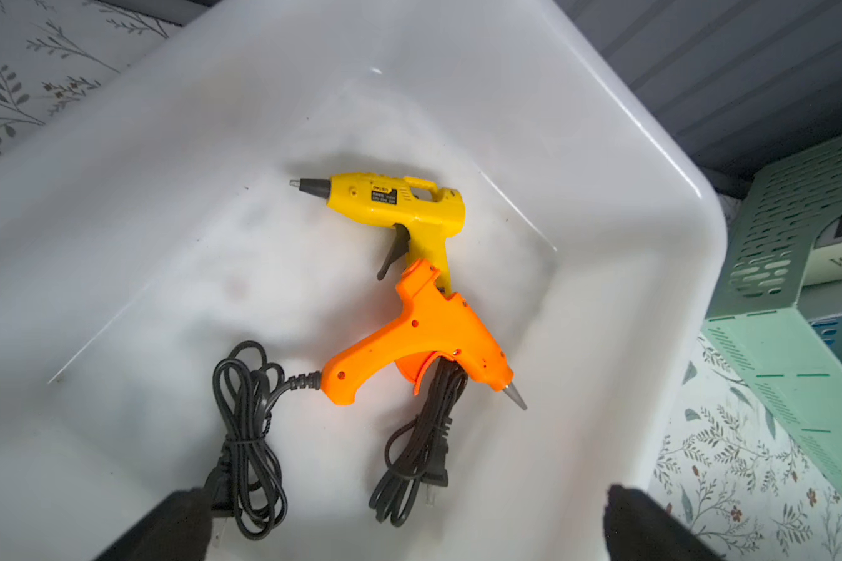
Q: if the hand moves 500 millimeters straight ahead, does it still fall short of the yellow glue gun located at (373, 198)
Write 1 for yes and 0 for no.
A: 0
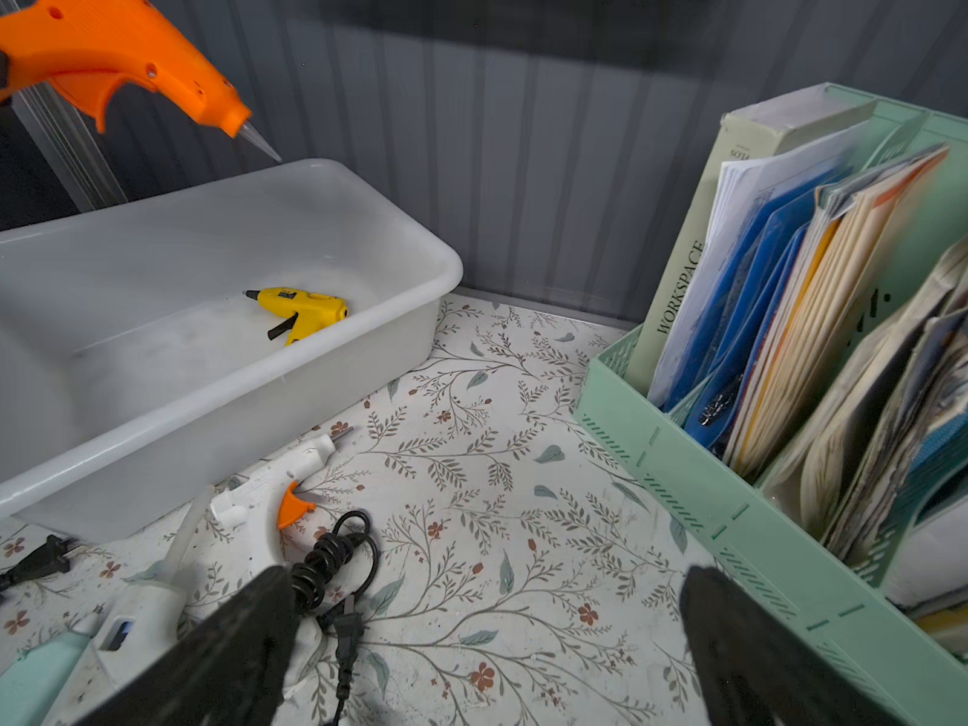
Q: if the hand moves 200 millimeters straight ahead, does it still fall short of the file organiser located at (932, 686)
Write 1 for yes and 0 for no.
A: 0
